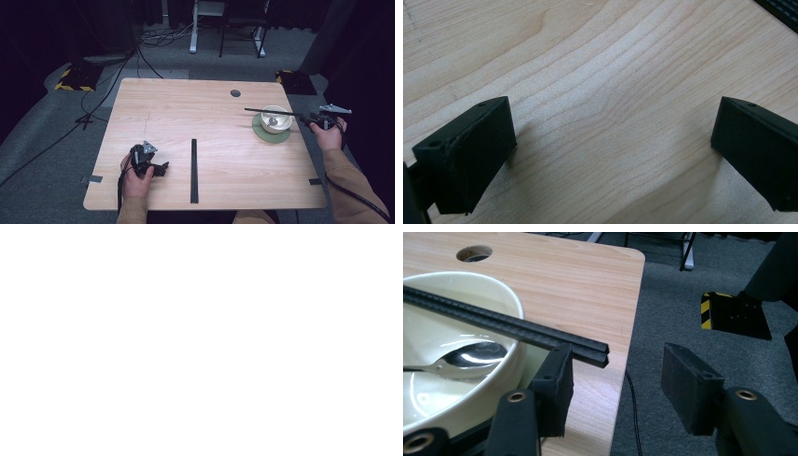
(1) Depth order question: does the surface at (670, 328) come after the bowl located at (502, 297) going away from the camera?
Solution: Yes
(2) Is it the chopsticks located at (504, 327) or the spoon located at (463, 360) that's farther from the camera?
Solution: The spoon
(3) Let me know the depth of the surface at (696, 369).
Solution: Around 7.4cm
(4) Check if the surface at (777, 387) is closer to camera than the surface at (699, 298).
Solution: Yes
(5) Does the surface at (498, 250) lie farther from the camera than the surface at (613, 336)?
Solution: Yes
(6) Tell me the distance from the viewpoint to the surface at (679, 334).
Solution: Around 108.4cm
